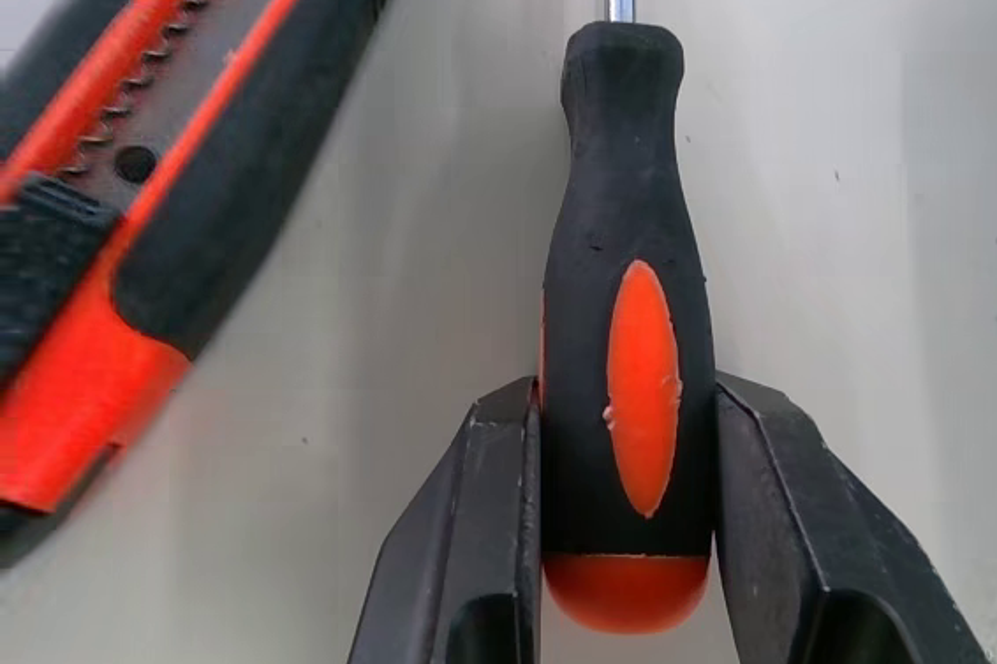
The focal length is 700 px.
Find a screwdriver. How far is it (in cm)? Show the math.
Location: (629, 342)
Edges: (543, 287), (703, 284)
Span in pixels = √((703 - 543)² + (287 - 284)²) = 160 px
Real span ≈ 2.0 cm
Distance from the camera = focal length · real span / span in pixels = 700 · 2.0 / 160 = 8.8 cm
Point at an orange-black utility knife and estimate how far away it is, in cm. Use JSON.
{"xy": [159, 166], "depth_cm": 8.5}
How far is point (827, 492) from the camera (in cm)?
6.7
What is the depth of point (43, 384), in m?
0.078
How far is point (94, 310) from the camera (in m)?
0.081
